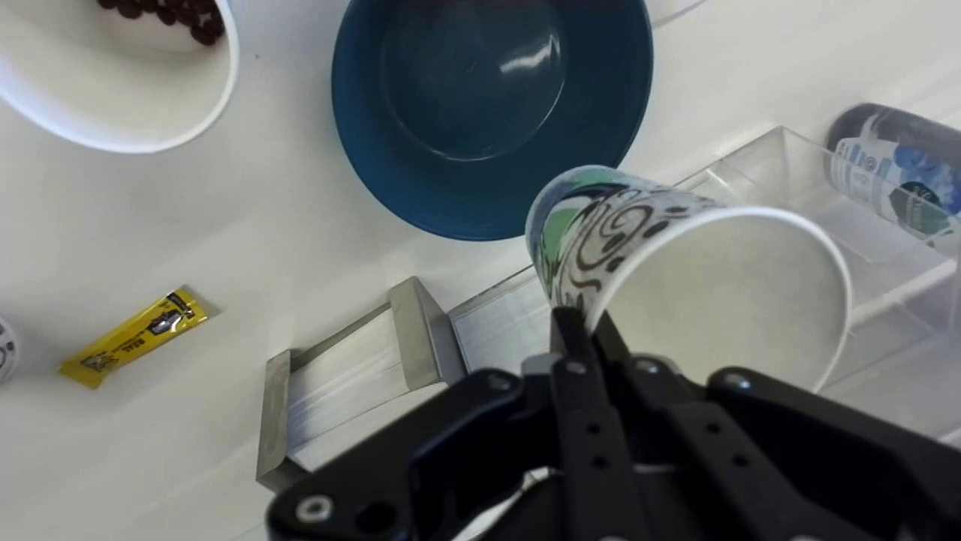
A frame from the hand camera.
Left/right direction to push the cup to the yellow packet: left.
Toward the yellow packet at (175, 314), the blue bowl at (492, 89) needs a camera-frame move of 0.224 m to the left, 0.150 m down and 0.031 m forward.
the depth move for the cup to reach the blue bowl at (492, 89), relative to the camera, is farther
